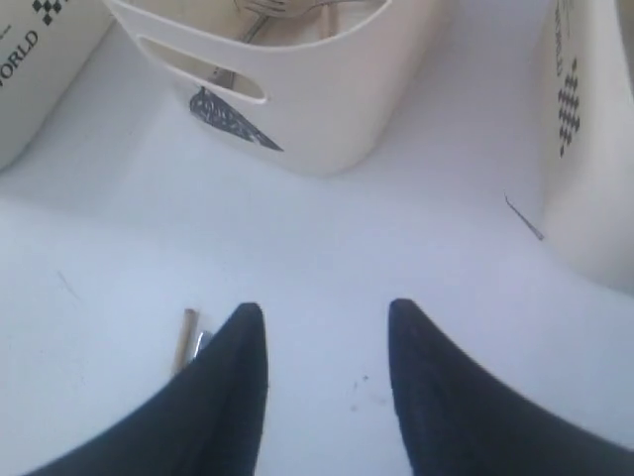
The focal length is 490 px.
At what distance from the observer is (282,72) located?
0.23 metres

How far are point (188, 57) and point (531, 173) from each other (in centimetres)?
23.7

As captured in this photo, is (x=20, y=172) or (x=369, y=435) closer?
(x=369, y=435)

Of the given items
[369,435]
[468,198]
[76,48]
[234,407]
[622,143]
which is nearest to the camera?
[234,407]

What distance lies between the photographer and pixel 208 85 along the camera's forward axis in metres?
0.28

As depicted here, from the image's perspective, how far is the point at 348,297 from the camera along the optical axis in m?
0.31

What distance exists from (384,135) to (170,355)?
0.700 ft

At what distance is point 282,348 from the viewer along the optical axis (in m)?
0.30

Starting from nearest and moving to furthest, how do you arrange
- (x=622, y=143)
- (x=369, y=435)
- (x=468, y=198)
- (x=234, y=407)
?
(x=234, y=407) → (x=622, y=143) → (x=369, y=435) → (x=468, y=198)

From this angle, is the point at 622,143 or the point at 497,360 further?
the point at 497,360

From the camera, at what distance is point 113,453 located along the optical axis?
66 mm

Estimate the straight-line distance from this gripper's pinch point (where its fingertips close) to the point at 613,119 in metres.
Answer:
0.17

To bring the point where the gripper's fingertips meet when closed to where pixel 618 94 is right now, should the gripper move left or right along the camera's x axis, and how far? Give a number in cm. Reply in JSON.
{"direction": "right", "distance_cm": 12.3}

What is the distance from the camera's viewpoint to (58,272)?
1.115 feet

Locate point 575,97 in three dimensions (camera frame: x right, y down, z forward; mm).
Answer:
(142, -65, 269)

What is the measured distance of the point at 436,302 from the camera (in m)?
0.31

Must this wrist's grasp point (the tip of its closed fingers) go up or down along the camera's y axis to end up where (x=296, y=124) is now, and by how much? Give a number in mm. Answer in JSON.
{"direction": "up", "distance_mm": 85}

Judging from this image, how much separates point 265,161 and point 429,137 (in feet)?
0.40

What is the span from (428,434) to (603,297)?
281 mm

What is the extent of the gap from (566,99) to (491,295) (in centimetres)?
12.4

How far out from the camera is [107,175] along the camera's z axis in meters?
0.37

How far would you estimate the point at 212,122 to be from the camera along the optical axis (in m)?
0.34

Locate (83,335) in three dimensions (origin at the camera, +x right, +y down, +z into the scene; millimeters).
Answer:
(-150, 76, 318)

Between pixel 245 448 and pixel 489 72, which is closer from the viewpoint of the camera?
pixel 245 448

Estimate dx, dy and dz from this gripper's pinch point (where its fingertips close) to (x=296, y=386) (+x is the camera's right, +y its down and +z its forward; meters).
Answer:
(-0.011, 0.068, 0.172)

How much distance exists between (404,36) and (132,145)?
0.760 feet

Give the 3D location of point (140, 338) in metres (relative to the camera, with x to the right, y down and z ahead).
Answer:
(-0.112, 0.077, 0.314)
